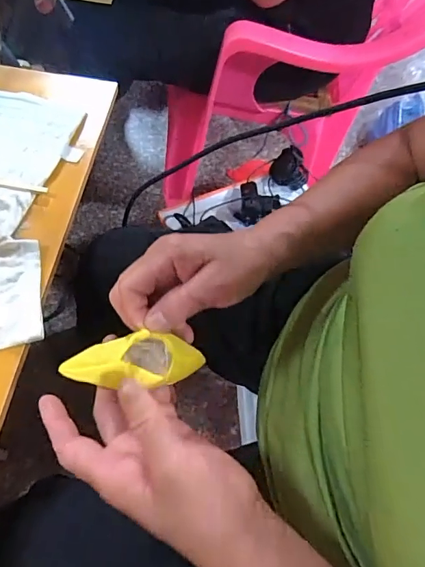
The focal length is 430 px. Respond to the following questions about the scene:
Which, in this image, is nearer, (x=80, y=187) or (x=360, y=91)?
(x=80, y=187)

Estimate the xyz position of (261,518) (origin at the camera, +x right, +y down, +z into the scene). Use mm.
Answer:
(25, 129, 280)

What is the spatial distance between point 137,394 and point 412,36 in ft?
2.18

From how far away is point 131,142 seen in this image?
1.15 m

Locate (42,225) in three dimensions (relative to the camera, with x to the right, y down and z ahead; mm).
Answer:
(-177, -62, 426)

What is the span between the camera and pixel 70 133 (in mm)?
477

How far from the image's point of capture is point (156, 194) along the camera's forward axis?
1.07 m

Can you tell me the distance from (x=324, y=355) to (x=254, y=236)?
0.10 metres

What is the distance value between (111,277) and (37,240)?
21.33 inches

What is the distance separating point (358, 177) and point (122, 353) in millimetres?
235

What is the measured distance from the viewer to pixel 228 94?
761 mm

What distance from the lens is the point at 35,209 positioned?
0.43 metres

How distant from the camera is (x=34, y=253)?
15.88 inches

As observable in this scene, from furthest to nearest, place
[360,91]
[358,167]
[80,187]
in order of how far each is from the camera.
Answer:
[360,91] → [80,187] → [358,167]

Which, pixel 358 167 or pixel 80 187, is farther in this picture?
pixel 80 187

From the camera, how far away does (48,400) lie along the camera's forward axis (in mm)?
309

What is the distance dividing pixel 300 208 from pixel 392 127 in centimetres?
106.6

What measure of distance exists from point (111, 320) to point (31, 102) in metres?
0.54

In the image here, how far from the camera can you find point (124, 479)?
267 millimetres

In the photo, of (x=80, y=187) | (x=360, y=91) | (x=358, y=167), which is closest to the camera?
(x=358, y=167)

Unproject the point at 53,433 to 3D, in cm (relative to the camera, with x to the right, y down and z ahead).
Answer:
(-10.6, 9.4, 29.6)

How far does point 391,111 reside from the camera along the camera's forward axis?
4.027 feet
